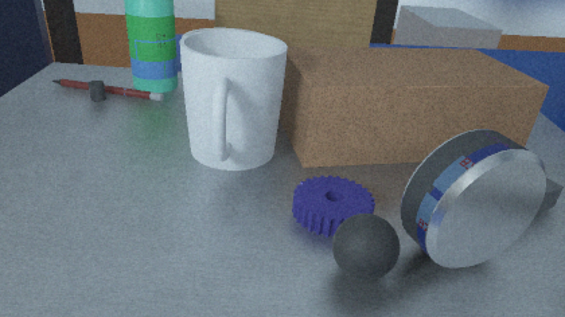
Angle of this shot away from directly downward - 61 deg
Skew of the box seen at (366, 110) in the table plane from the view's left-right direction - 12 deg
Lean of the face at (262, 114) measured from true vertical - 3 deg
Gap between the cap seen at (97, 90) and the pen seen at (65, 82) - 8 millimeters
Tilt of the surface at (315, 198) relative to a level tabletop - 0 deg
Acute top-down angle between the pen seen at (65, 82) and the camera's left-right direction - 12 deg
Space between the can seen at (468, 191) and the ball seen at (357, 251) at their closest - 11 millimeters
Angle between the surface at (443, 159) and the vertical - 47 deg
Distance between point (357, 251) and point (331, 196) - 85 millimeters
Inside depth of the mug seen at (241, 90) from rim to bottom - 86 millimeters
